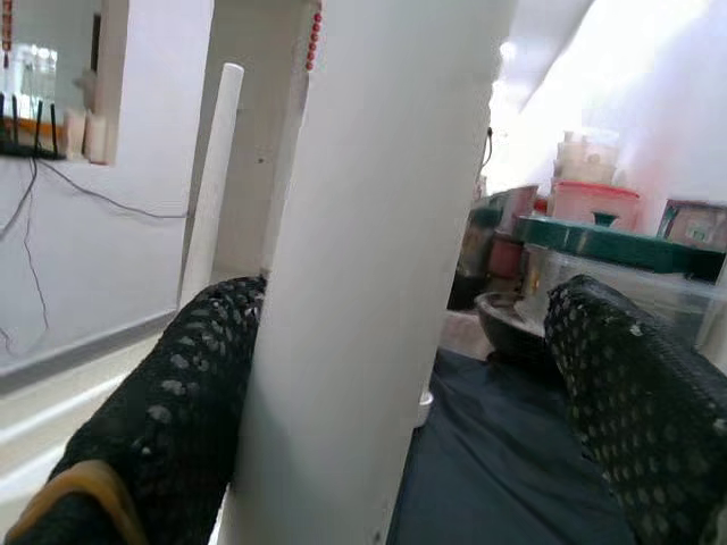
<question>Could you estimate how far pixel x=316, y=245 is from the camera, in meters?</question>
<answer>roughly 0.064 meters</answer>
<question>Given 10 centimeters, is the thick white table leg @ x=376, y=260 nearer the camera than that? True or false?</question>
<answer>true</answer>
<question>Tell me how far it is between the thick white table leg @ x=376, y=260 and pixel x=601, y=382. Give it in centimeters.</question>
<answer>roughly 4.4 centimeters</answer>
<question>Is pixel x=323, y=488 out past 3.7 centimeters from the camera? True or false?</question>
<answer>true</answer>
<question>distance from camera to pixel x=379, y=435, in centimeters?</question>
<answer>roughly 6.9 centimeters</answer>
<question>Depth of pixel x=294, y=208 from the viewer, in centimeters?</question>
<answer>roughly 6.6 centimeters</answer>
